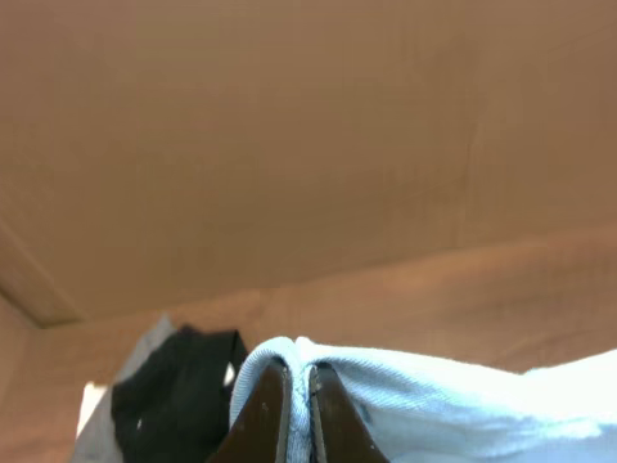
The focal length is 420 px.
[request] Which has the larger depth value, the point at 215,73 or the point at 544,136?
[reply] the point at 544,136
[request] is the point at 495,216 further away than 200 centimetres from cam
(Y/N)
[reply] N
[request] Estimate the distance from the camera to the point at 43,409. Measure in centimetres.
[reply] 72.7 centimetres
